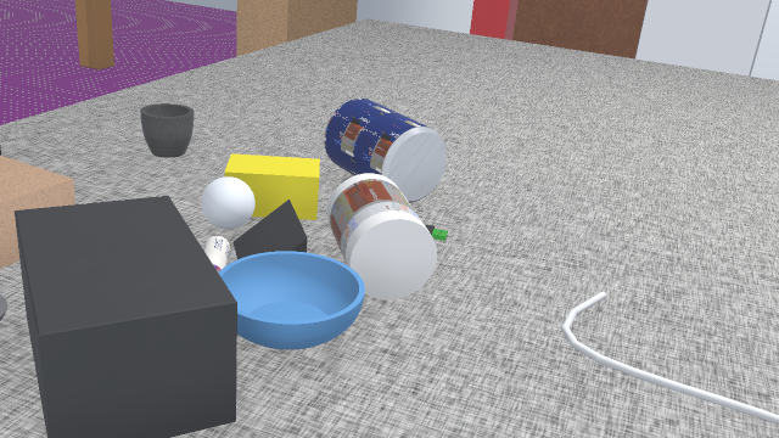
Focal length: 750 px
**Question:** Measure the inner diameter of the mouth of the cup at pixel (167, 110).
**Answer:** 4.3cm.

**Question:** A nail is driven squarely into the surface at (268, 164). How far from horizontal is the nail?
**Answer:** 90°.

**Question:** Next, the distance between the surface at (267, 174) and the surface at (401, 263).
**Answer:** 16.7cm.

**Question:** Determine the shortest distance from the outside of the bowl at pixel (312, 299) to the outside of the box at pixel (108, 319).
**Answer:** 1.2cm.

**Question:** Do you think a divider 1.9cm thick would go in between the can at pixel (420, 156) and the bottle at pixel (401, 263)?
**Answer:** Yes.

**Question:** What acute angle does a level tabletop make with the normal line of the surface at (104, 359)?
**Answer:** 0°.

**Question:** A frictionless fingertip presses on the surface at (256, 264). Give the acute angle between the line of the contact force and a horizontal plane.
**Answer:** 7°.

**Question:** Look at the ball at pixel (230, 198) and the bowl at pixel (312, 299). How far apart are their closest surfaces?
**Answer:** 9.2cm.

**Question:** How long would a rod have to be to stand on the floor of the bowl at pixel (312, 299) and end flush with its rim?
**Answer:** 2.8cm.

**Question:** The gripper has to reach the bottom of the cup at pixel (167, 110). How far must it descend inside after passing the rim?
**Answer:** 4.1cm.

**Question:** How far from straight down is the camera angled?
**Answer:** 67°.

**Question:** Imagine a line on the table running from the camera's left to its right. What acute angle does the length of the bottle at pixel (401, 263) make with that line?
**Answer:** 76°.

